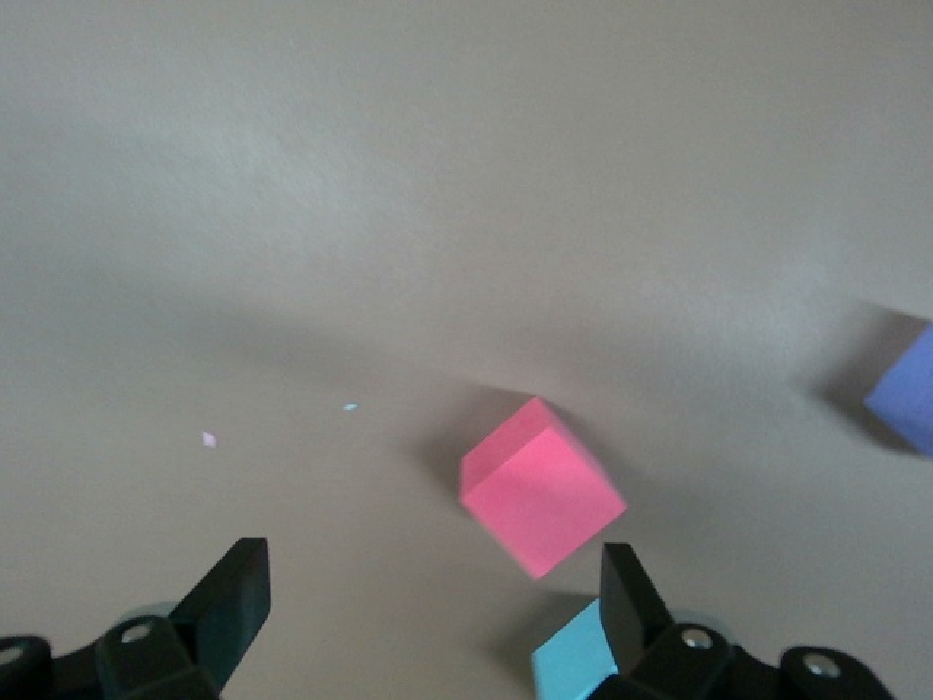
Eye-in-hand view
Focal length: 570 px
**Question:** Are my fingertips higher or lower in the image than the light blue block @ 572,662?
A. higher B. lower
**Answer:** A.

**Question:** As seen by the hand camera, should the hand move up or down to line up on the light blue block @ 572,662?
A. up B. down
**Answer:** B.

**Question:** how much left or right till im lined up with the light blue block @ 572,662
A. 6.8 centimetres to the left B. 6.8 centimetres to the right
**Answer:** B.

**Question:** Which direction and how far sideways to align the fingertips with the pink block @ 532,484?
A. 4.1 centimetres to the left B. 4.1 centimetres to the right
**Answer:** B.

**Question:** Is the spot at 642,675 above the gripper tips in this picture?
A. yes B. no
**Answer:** B.

